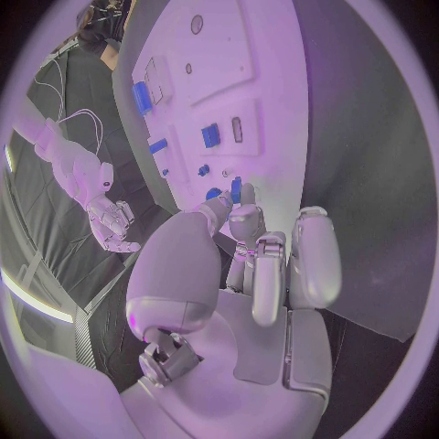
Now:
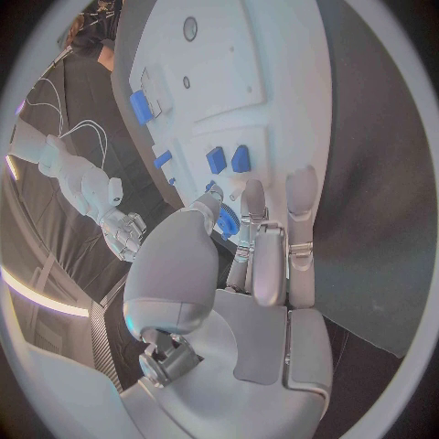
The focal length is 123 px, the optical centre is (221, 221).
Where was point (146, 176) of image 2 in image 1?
[138, 179]
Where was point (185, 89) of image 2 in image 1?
[186, 74]
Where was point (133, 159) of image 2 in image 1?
[126, 161]
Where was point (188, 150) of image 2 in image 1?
[184, 135]
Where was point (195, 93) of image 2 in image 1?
[195, 77]
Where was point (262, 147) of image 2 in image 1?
[252, 116]
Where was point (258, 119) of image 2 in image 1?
[248, 93]
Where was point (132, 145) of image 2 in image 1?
[126, 147]
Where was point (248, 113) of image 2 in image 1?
[240, 90]
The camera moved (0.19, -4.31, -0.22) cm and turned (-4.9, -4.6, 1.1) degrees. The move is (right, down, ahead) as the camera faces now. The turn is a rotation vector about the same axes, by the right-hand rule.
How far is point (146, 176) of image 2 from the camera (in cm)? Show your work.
In image 1: (138, 179)
Lens distortion: too large to triangulate
Depth ~ 101.1 cm
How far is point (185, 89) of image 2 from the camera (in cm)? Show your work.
In image 1: (186, 74)
Lens distortion: too large to triangulate
Depth ~ 11.0 cm
